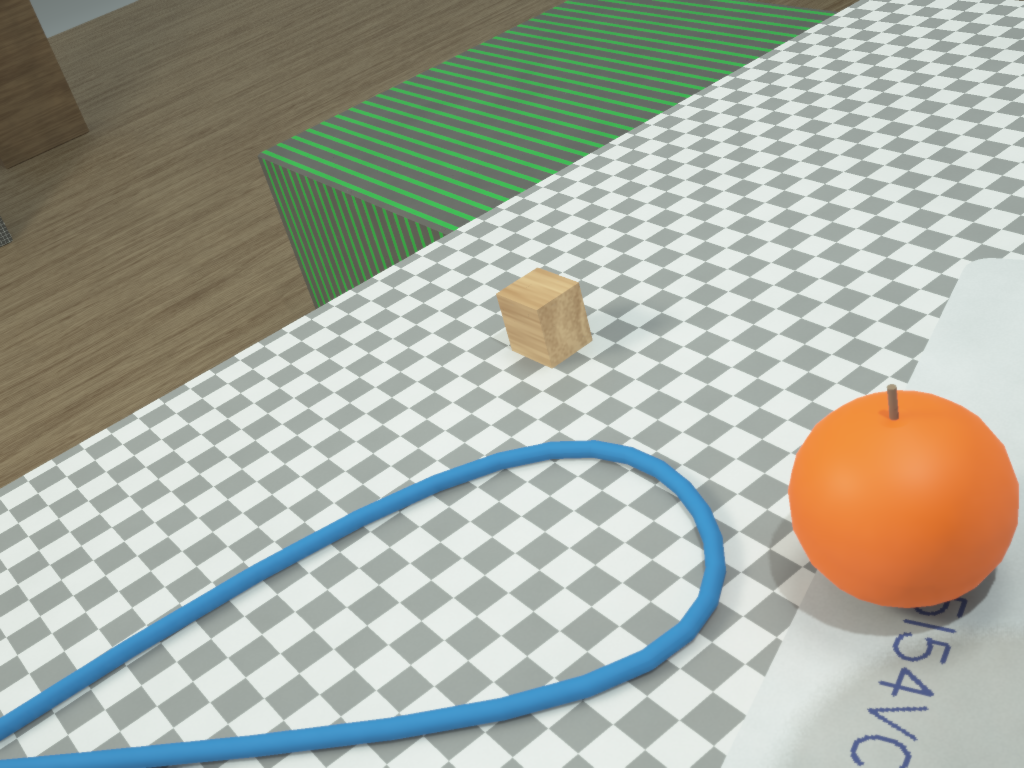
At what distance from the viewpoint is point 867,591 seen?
1.075ft

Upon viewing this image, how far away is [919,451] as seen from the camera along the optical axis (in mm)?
316

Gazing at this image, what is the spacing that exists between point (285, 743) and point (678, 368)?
8.01 inches

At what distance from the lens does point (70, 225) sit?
279.3 cm

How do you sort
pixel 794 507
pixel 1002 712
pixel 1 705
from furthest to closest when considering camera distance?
pixel 1 705, pixel 794 507, pixel 1002 712

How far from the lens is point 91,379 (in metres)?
2.159

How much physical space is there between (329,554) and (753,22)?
1.389 m

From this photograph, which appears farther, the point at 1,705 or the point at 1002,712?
the point at 1,705

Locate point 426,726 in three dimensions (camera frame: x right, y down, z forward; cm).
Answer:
(-2.4, 9.6, 34.6)

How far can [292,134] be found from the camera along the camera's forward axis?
293.7cm

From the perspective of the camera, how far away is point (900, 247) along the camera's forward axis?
0.500 metres

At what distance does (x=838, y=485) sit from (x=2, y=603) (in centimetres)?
30.2

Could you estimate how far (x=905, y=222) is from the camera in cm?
51.5

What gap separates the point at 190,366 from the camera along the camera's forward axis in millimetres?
2112

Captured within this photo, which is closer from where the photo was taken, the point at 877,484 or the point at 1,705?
the point at 877,484

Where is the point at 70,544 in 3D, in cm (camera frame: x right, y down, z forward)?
(-16.7, 6.1, 46.8)

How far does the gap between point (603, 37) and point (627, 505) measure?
1.432 meters

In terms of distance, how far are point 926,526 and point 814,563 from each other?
3.8cm

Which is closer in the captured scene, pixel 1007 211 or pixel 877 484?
pixel 877 484

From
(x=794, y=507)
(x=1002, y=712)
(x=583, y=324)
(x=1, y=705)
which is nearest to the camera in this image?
(x=1002, y=712)

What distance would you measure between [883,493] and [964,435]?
0.090 ft

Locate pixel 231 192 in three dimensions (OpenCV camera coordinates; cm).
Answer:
(-61.9, -42.3, 272.5)

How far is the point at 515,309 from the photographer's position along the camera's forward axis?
1.593ft
